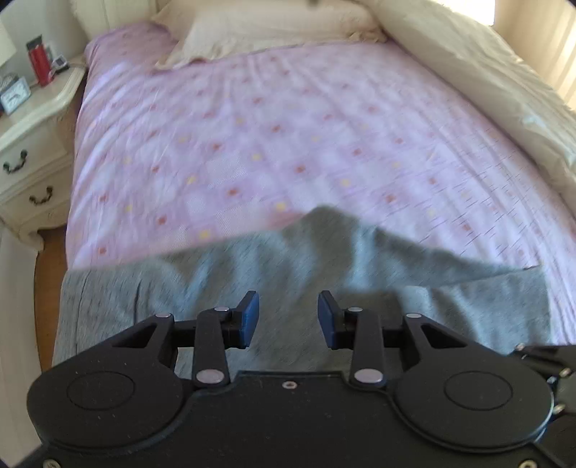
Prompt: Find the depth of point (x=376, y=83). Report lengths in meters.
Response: Approximately 0.458 m

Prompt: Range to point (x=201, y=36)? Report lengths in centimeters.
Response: Approximately 45.1 cm

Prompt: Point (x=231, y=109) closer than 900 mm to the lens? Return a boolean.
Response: True

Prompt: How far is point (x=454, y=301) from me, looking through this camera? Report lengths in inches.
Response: Approximately 9.5 in

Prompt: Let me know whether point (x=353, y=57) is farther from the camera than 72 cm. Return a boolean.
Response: False

